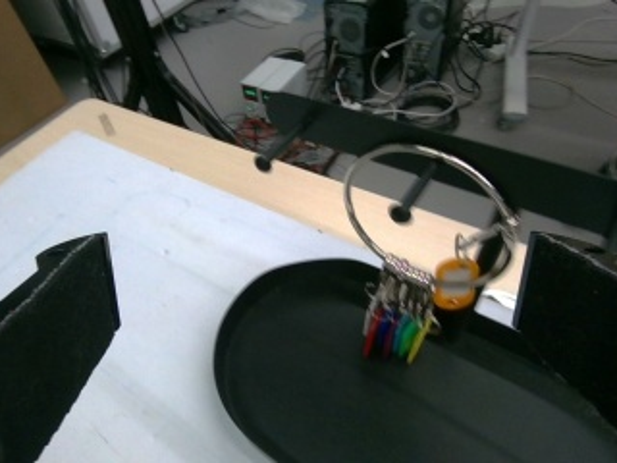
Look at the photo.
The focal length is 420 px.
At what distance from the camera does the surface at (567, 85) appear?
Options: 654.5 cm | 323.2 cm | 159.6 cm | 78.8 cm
159.6 cm
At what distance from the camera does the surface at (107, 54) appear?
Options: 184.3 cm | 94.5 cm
184.3 cm
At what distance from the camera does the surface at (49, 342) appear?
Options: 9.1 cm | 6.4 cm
6.4 cm
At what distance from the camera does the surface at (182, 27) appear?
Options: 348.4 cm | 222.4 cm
222.4 cm
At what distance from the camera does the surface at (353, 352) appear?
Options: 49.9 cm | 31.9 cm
31.9 cm
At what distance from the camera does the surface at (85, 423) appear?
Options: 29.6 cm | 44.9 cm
29.6 cm
